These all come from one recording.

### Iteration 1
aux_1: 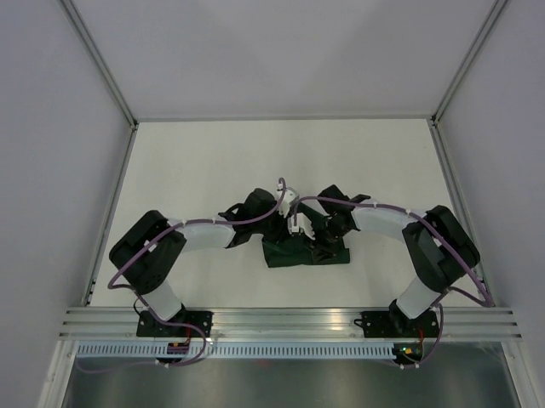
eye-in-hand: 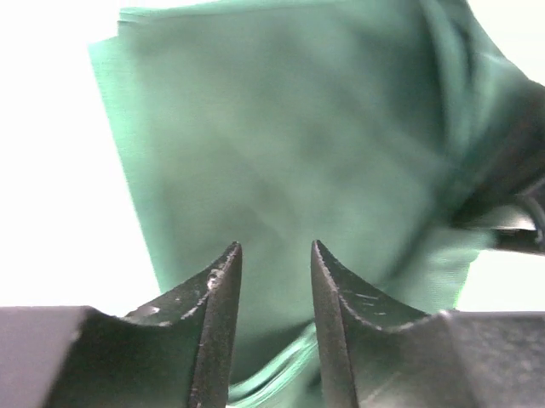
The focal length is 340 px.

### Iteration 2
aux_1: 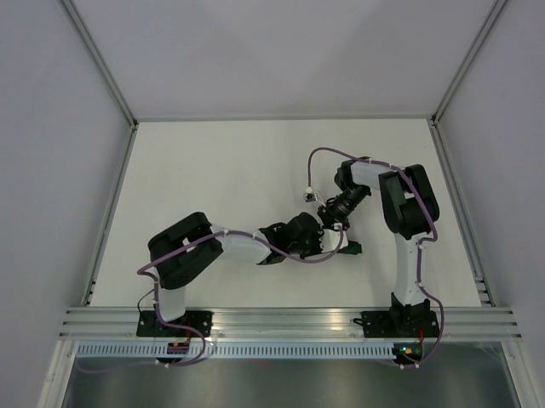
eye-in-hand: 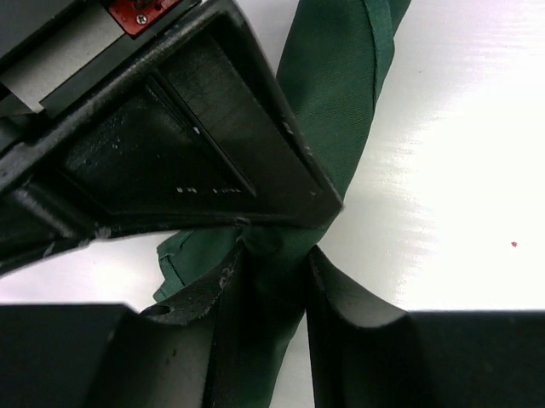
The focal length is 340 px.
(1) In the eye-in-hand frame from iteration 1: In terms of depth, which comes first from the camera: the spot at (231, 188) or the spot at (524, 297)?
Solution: The spot at (231, 188).
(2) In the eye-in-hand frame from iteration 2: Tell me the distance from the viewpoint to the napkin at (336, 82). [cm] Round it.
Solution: About 13 cm.
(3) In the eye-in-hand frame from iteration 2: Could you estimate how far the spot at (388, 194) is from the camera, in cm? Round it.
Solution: About 14 cm.
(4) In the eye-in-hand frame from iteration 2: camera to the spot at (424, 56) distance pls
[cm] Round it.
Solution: About 14 cm.
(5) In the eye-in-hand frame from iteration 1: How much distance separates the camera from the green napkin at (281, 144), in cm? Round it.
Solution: About 18 cm.
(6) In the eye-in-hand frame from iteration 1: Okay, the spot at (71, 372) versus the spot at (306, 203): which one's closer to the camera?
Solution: The spot at (71, 372).
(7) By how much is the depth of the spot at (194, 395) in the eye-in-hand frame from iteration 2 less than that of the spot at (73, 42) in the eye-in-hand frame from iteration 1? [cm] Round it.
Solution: 9 cm.
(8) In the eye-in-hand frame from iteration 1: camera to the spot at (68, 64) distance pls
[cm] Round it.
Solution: About 15 cm.
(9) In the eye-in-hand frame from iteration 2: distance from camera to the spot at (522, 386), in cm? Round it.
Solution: About 3 cm.
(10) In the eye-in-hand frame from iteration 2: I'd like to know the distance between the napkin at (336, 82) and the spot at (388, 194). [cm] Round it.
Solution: About 5 cm.
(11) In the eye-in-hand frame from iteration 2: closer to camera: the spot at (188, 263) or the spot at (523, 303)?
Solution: The spot at (523, 303).
